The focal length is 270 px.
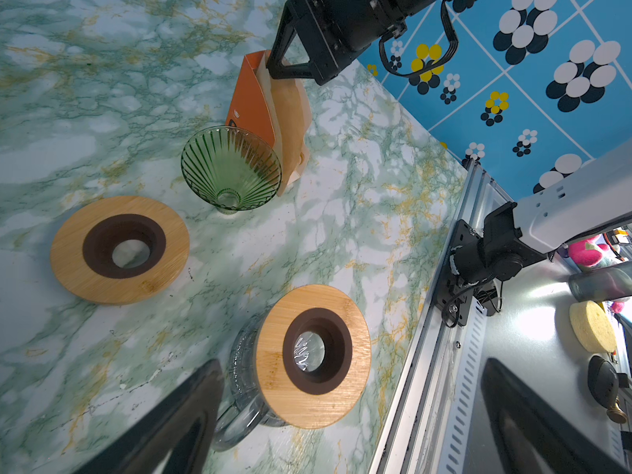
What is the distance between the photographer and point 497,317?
45.9 cm

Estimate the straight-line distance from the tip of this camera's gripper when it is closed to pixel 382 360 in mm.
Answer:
291

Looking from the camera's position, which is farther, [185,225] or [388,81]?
[388,81]

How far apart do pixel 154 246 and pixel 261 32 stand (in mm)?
421

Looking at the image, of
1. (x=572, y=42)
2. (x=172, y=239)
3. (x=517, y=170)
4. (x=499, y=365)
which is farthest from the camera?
(x=517, y=170)

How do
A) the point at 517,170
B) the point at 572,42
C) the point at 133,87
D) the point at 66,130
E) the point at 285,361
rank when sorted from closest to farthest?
the point at 285,361
the point at 66,130
the point at 133,87
the point at 572,42
the point at 517,170

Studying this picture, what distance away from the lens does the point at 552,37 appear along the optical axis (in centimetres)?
40.9

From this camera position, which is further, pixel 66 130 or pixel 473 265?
pixel 473 265

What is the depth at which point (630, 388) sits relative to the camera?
501 mm

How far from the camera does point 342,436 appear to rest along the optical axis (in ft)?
1.009

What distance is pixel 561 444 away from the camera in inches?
2.25

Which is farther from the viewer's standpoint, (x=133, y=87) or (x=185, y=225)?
(x=133, y=87)

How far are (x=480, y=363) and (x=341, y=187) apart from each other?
0.349 metres

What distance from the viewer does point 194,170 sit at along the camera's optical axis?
0.283 metres

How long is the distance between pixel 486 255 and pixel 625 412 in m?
0.464

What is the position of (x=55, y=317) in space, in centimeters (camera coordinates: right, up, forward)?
(-21.9, -6.3, 26.4)

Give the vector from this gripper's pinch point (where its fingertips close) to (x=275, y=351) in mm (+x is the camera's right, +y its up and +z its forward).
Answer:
(-40, -35, 114)

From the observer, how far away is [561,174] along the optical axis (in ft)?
1.756

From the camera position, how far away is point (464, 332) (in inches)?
16.49

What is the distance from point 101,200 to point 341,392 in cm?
27.7

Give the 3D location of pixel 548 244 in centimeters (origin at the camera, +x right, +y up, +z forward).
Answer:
(31.1, -1.0, 31.6)

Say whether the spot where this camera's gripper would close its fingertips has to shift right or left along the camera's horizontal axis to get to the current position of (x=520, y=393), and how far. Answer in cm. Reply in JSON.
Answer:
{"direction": "right", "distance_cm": 4.8}

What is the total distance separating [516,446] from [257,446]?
10.53 inches

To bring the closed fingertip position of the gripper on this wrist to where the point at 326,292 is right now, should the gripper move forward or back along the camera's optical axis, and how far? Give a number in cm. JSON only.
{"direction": "forward", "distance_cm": 14.4}

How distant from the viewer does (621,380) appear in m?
0.511

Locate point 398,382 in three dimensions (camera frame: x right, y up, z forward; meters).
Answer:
(0.112, -0.179, 0.352)
